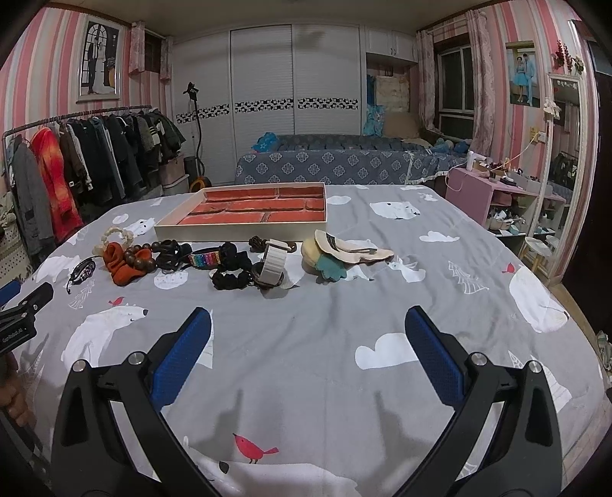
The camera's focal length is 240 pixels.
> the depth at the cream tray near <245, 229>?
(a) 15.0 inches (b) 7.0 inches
(a)
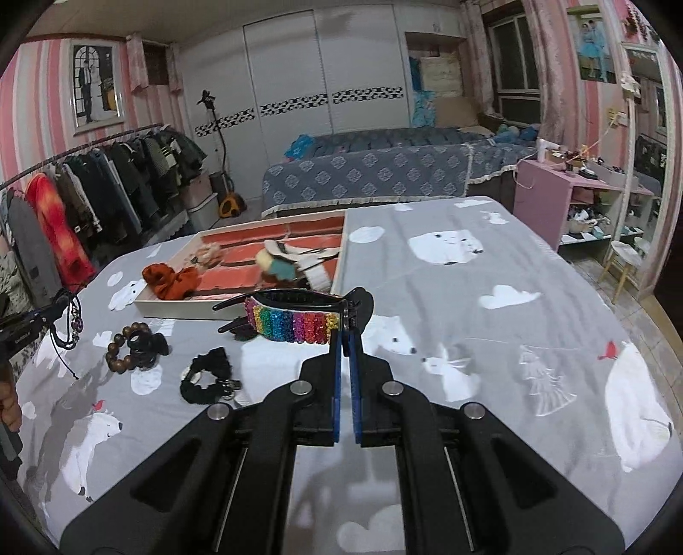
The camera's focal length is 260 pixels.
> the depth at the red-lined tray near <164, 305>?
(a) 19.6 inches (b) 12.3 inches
(b)
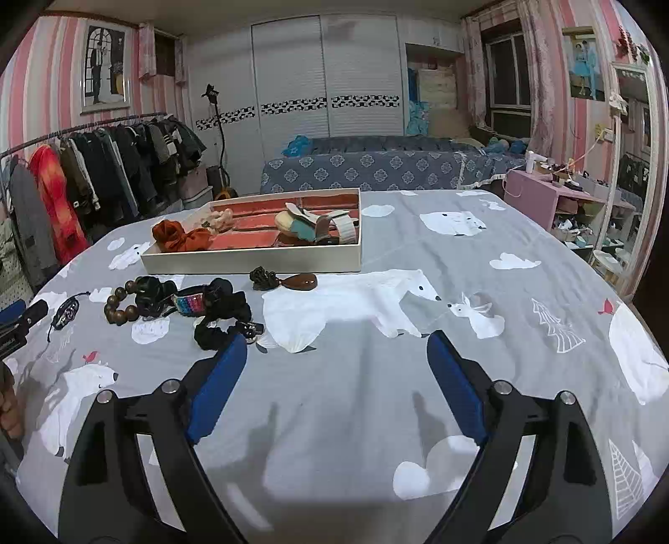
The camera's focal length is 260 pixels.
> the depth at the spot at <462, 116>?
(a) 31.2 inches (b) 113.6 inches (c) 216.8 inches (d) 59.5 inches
(b)
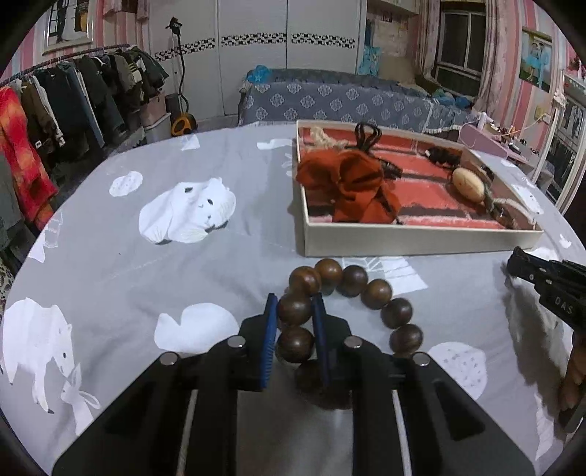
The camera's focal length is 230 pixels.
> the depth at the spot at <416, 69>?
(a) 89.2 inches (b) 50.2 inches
(a)
